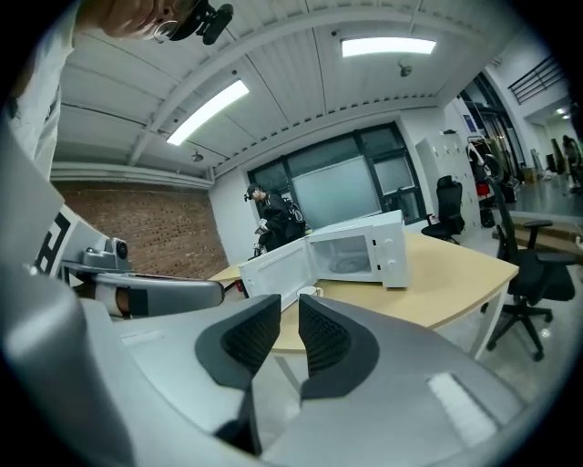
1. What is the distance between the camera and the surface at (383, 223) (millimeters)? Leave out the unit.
418
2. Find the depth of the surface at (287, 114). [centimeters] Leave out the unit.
200.7
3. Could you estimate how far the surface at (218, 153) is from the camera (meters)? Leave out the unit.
2.541
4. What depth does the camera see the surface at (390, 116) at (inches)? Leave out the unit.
74.4
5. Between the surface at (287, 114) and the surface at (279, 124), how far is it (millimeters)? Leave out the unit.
284
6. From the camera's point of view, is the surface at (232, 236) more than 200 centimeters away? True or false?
True
